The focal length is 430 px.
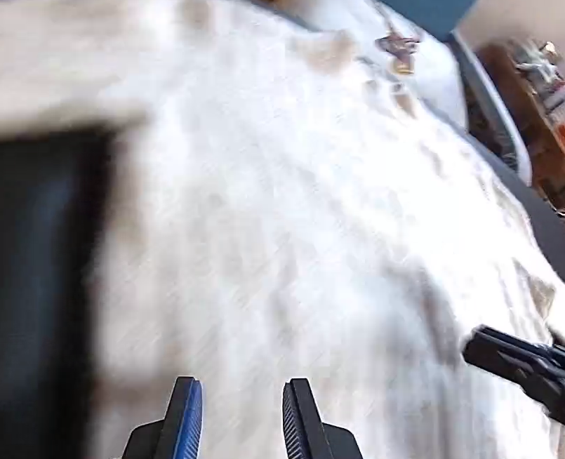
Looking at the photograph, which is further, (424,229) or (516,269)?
(516,269)

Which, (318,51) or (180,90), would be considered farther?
(318,51)

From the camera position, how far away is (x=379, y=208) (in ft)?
1.082

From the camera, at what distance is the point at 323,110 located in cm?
35.2

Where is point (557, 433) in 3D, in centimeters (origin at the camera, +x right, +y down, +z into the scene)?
(27.9, 19.0, 32.7)

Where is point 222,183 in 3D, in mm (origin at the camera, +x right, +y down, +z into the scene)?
(-34, -27, 245)

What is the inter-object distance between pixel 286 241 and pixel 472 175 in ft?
1.125

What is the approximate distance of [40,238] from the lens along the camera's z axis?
6.95 inches

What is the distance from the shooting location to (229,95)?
28.8 cm

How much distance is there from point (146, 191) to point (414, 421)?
210 millimetres

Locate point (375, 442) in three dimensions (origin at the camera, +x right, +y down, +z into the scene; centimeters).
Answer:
(5.5, 11.9, 21.9)

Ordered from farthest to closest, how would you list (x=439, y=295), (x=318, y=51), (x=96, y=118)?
(x=318, y=51), (x=439, y=295), (x=96, y=118)

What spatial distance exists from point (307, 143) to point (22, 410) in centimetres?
25.3

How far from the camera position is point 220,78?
0.292 meters

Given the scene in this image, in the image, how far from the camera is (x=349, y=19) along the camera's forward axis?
0.757 meters

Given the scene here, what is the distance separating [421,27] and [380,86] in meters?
0.685

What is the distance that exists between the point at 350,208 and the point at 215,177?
10.8 centimetres

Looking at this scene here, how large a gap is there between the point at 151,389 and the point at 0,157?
140 millimetres

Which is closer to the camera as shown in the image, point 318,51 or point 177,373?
point 177,373

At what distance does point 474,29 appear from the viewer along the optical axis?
1258 mm

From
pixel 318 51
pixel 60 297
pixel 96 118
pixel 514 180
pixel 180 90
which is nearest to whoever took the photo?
pixel 60 297

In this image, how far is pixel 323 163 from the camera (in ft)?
1.031

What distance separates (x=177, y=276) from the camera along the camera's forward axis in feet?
0.666
